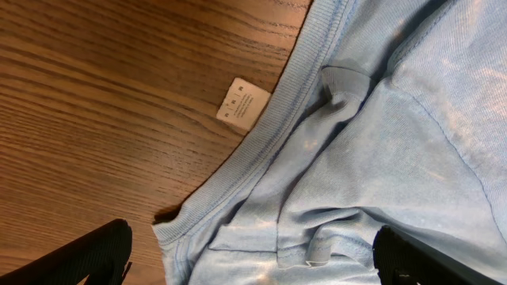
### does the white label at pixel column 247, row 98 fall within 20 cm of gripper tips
Yes.

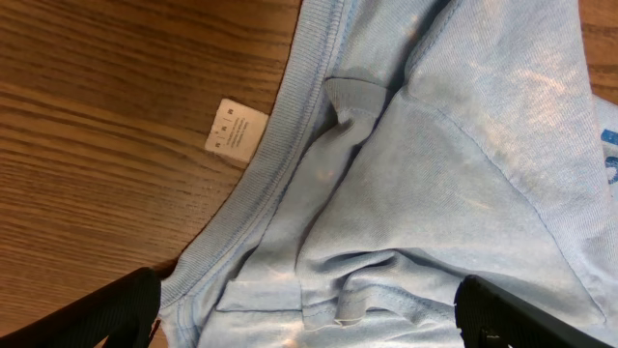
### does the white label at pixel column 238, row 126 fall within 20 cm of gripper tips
Yes.

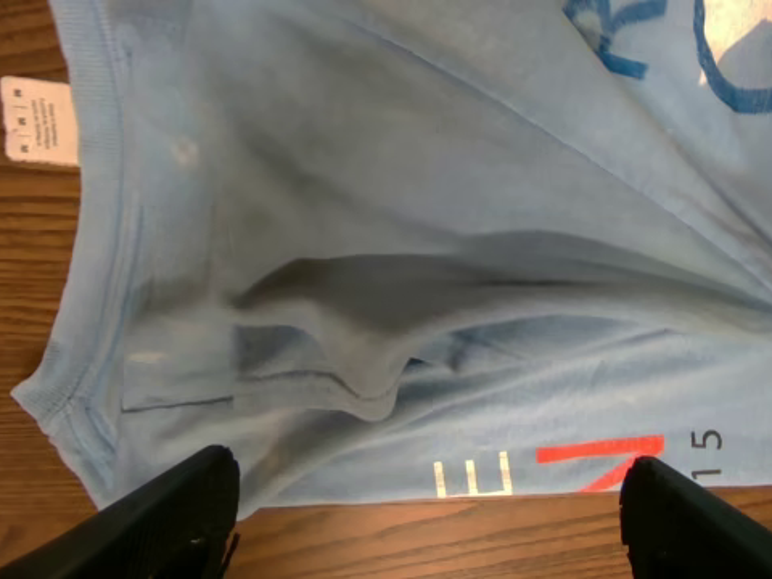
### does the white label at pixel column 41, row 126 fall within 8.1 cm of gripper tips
No.

